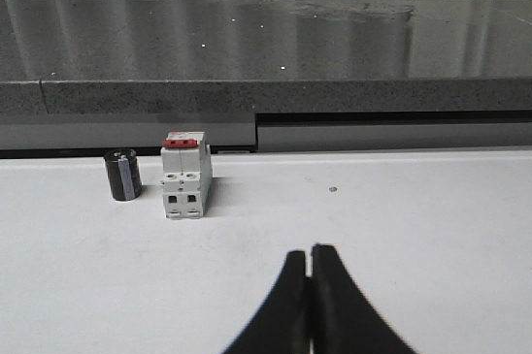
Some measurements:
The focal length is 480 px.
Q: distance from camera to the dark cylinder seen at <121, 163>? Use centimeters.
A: Depth: 47.4 centimeters.
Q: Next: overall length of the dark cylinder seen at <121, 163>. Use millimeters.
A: 53 millimeters.
